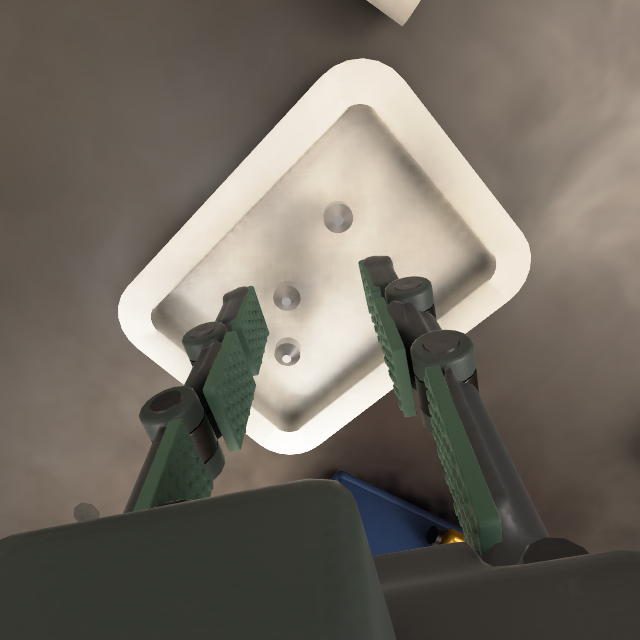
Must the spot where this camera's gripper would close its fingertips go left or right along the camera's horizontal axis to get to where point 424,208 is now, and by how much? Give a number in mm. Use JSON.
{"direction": "right", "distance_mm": 50}

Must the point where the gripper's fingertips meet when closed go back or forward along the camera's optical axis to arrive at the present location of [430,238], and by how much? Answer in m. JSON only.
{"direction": "forward", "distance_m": 0.033}

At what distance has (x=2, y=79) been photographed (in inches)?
7.14

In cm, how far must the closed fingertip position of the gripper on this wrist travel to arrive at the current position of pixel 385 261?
3.7

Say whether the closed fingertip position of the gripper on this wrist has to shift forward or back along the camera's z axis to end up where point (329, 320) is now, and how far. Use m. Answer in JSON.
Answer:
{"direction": "forward", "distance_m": 0.050}

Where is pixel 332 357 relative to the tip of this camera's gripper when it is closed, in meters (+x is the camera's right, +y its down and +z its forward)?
(0.010, 0.019, 0.059)

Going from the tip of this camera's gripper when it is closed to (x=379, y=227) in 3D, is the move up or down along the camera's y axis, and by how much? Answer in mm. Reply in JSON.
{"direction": "up", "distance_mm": 43}

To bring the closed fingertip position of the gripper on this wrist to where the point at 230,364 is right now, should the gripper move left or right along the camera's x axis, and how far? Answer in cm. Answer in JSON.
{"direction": "left", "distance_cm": 2.5}

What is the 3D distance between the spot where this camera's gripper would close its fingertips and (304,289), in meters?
0.05

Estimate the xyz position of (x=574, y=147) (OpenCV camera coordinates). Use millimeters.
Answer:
(110, -75, 192)

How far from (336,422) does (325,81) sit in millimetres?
156

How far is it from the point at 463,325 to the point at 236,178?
12.0 cm

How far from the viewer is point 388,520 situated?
249 millimetres

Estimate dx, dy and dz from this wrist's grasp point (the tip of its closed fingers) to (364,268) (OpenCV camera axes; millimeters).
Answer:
(21, -20, 2)

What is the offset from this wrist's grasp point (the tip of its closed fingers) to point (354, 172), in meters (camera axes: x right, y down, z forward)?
(0.018, -0.064, 0.021)

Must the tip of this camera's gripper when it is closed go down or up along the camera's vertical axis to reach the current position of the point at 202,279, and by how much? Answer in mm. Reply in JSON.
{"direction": "up", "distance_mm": 20}

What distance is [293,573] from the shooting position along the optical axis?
2.6 centimetres

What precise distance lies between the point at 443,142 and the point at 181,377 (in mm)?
159

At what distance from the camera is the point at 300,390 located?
0.24 metres

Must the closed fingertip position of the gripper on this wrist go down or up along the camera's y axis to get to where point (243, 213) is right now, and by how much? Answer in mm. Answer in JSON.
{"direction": "up", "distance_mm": 45}
